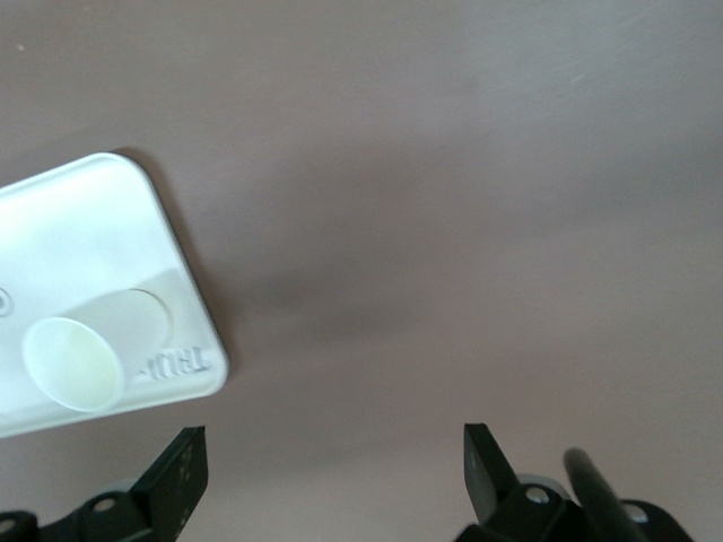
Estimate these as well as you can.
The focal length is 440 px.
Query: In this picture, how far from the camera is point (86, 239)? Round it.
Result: 37cm
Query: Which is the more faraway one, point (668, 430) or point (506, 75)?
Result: point (668, 430)
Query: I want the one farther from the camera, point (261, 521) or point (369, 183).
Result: point (261, 521)
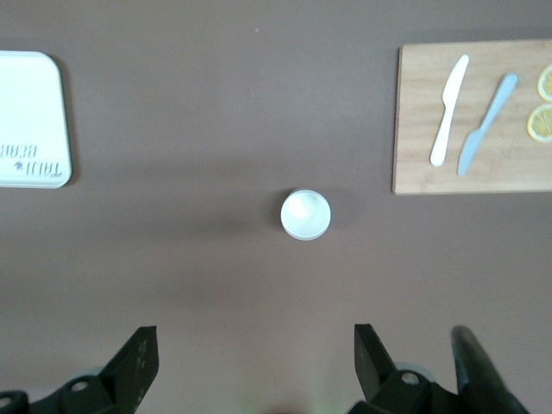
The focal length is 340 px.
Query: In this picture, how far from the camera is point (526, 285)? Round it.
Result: 63cm
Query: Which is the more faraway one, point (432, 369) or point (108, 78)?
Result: point (432, 369)
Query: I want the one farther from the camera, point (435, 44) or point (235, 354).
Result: point (235, 354)
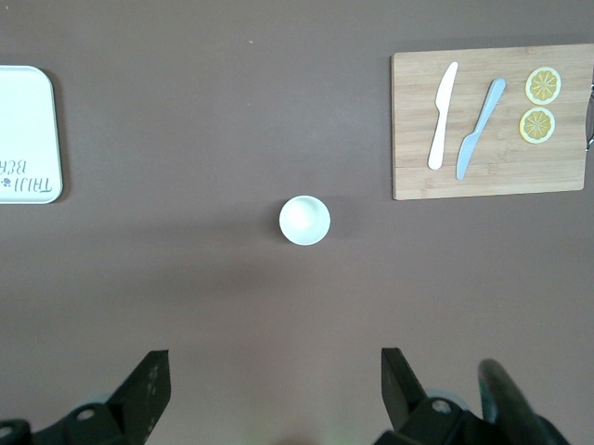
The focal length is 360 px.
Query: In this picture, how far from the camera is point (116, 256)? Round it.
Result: 63cm
